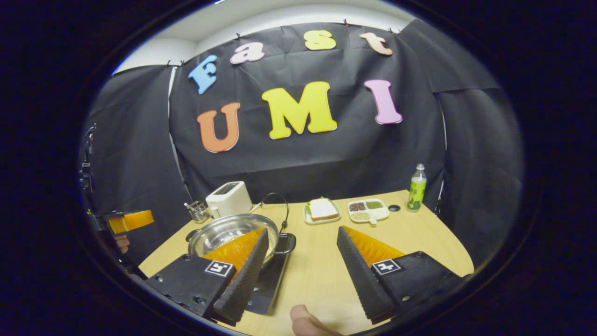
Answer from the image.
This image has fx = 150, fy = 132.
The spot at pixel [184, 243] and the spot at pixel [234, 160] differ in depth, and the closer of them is the spot at pixel [184, 243].
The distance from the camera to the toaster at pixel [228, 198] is 56.2 centimeters.
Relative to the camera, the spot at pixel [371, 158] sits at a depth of 75.5 centimeters.
